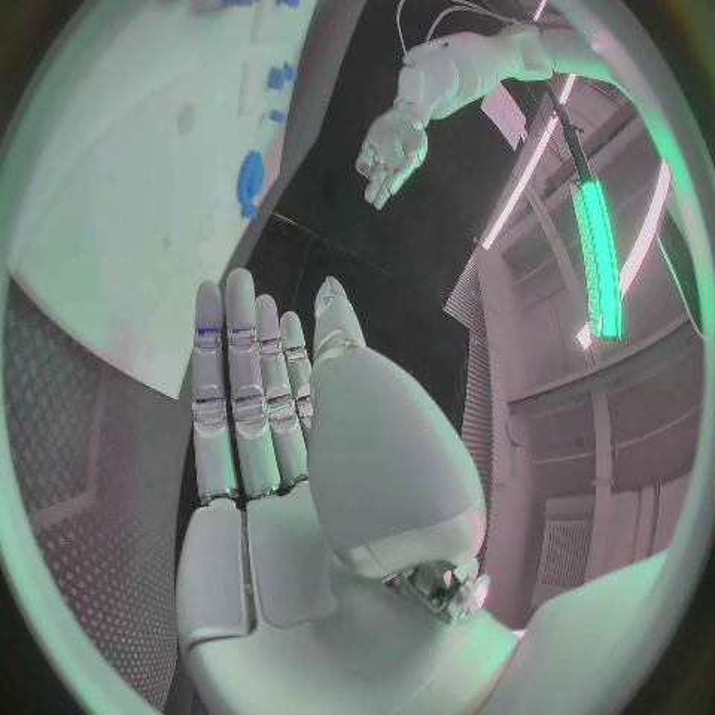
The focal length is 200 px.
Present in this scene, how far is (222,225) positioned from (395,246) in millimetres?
932

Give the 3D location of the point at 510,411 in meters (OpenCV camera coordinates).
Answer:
(1.523, 0.420, 1.541)

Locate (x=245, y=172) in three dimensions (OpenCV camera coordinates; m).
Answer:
(-0.134, -0.189, 0.196)

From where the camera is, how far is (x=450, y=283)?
3.679 feet

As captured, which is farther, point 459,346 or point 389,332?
point 459,346

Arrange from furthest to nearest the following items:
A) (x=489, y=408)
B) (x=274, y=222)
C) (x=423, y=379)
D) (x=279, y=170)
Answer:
(x=489, y=408) → (x=423, y=379) → (x=274, y=222) → (x=279, y=170)

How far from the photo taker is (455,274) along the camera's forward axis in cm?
108.5

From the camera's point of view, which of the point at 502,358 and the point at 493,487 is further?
the point at 502,358

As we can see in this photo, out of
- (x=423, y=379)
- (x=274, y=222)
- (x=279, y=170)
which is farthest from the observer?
(x=423, y=379)

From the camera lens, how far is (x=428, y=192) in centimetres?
81.1

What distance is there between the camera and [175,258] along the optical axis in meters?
0.135

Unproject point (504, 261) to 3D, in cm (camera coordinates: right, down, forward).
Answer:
(213.9, -106.4, 220.4)

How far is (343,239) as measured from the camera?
37.61 inches

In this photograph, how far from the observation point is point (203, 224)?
163mm

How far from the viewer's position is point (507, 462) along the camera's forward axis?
4.539 feet

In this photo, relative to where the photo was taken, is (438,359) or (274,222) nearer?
(274,222)

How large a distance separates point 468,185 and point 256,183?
1042 mm

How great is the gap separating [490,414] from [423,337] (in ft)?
3.039

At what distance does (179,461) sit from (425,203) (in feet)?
3.750

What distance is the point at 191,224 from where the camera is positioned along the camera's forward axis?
0.142 metres

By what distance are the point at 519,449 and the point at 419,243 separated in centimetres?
180.1

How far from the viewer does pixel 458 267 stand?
1.053m

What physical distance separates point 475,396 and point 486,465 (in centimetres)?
45.5
